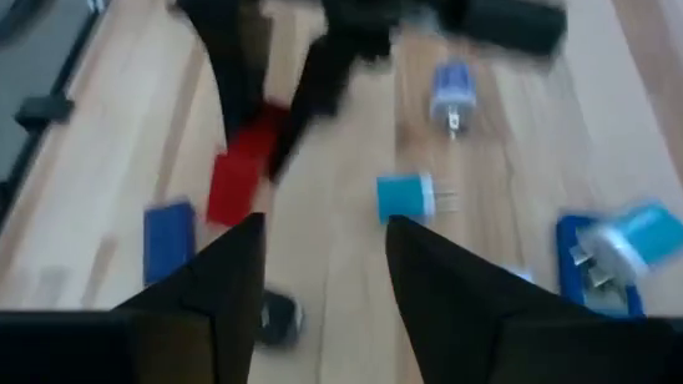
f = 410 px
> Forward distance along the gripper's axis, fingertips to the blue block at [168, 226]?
16.0 cm
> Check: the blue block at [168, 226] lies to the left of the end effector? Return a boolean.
True
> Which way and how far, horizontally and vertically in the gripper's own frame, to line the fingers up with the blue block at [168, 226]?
9.8 cm left, 9.0 cm down
